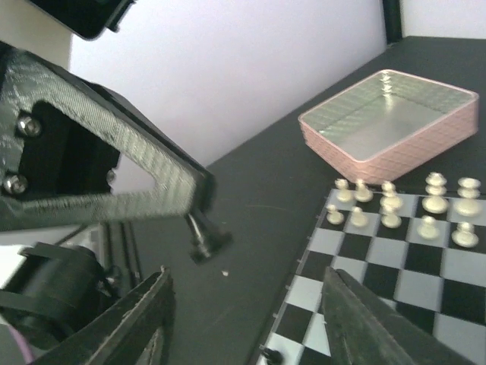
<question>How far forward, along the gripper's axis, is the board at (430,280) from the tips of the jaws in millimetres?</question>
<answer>125</answer>
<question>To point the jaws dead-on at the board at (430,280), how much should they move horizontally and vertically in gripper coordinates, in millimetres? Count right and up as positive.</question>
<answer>161, -117</answer>
